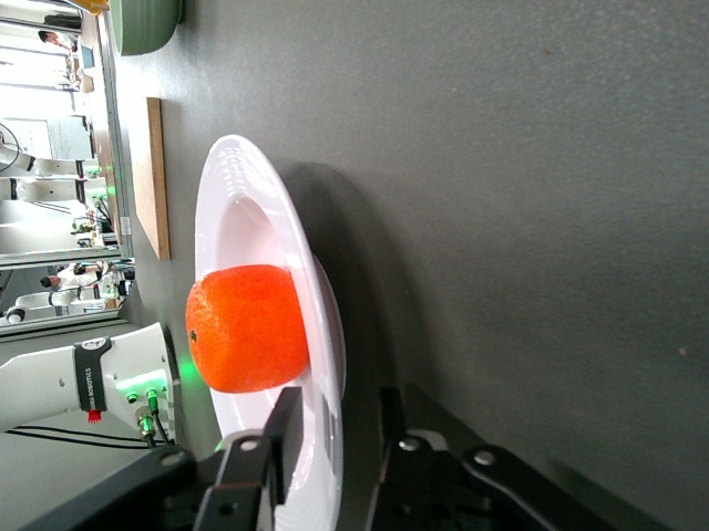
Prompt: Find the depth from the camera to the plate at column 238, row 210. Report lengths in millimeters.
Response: From where the picture was taken, the plate at column 238, row 210 is about 249 mm away.

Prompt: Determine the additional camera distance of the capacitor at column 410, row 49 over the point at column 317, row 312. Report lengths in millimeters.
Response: I can't spot any capacitor.

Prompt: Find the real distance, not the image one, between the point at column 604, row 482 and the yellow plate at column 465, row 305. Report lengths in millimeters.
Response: The camera can't see the yellow plate from here.

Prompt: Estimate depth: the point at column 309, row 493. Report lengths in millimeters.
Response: From the viewpoint of this photo, the point at column 309, row 493 is 185 mm away.

